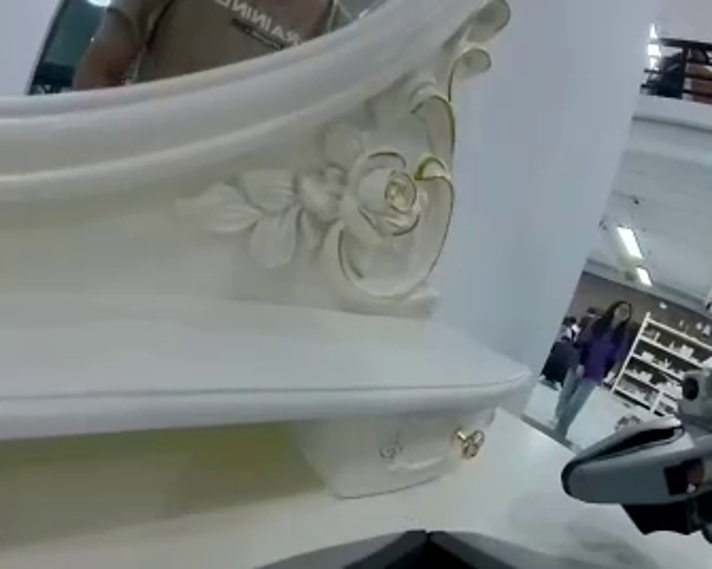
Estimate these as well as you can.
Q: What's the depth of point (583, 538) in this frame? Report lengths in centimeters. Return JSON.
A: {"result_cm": 16.2}
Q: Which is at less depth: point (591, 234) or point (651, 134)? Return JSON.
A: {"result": "point (591, 234)"}
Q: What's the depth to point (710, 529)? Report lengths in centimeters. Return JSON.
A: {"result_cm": 8.9}
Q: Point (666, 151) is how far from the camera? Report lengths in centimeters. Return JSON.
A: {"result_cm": 188.3}
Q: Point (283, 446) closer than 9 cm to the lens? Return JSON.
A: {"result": false}
